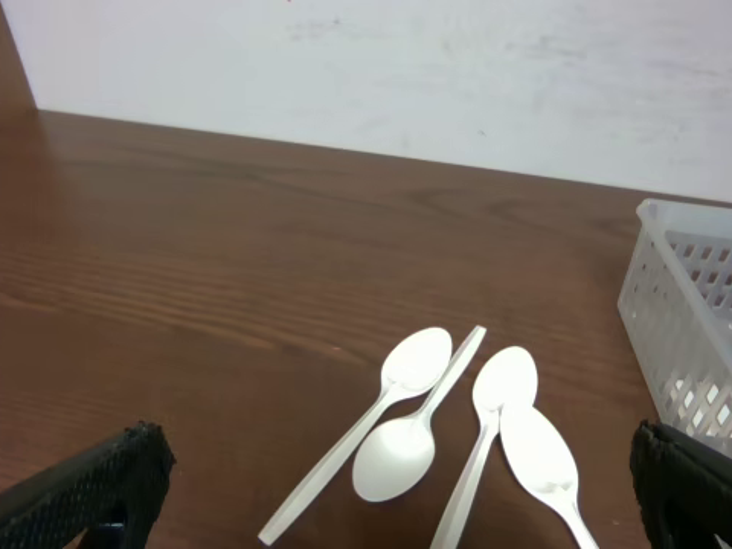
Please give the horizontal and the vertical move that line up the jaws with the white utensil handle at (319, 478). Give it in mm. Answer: 39 mm left / 139 mm down
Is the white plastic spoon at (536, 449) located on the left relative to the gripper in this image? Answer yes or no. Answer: no
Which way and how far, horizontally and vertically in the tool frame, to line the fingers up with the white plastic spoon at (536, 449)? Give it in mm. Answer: 79 mm right / 137 mm down
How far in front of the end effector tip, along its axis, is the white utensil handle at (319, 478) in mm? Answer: 116 mm
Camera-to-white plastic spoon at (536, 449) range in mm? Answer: 277 mm
